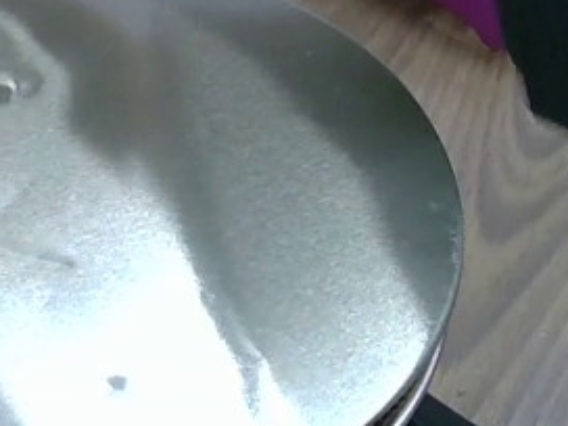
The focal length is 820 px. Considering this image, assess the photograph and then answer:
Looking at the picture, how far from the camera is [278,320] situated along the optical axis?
89 mm

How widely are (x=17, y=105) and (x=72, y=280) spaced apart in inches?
1.10

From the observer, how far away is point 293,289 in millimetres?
92

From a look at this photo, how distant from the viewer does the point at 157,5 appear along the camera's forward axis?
0.12m

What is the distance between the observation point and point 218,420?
0.08 metres

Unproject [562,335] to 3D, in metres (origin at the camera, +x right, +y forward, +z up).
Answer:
(0.057, 0.178, -0.026)

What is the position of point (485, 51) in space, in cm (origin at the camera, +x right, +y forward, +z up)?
(5.3, 23.0, 4.3)

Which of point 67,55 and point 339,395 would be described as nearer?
point 339,395

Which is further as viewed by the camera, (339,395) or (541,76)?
(541,76)

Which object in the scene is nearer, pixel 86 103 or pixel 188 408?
pixel 188 408

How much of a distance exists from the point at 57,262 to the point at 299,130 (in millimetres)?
35

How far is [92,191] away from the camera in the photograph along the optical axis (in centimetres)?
9.6

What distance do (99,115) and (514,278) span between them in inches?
4.43

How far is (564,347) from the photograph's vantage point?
176 mm

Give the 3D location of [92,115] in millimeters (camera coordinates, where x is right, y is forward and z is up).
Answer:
(-25, 104, 12)

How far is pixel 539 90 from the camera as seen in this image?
4.54 inches

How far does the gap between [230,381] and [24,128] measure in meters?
0.04

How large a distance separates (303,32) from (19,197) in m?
0.05

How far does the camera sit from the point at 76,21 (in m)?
0.11

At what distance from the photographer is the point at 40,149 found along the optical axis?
0.10 m
